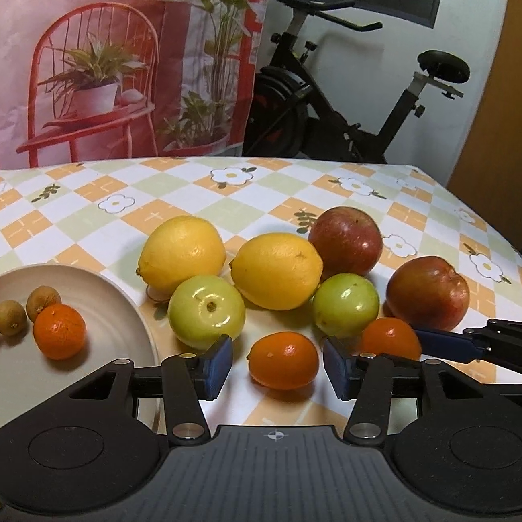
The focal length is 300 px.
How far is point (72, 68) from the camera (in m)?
0.489
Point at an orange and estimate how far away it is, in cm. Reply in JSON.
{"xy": [283, 359], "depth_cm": 15.7}
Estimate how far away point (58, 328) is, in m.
0.142
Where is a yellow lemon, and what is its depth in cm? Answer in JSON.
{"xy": [277, 269], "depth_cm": 19.3}
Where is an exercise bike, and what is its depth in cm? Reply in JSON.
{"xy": [281, 129], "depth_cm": 124.9}
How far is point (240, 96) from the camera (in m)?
1.090
